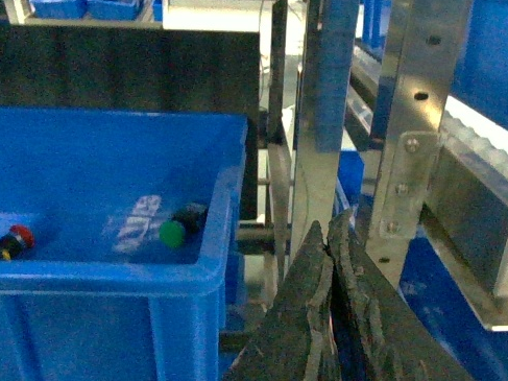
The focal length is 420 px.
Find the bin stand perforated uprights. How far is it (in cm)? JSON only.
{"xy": [428, 68], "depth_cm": 34.3}
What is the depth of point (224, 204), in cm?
36.7
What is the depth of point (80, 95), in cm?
57.2
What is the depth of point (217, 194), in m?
0.382
